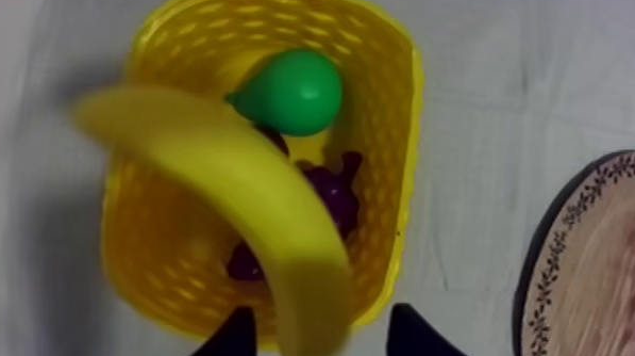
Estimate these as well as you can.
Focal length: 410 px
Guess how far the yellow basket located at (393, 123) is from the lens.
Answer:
About 0.265 m
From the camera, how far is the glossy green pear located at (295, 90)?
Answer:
About 0.286 m
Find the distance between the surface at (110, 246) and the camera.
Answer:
About 0.229 m
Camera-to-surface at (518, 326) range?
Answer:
About 0.349 m
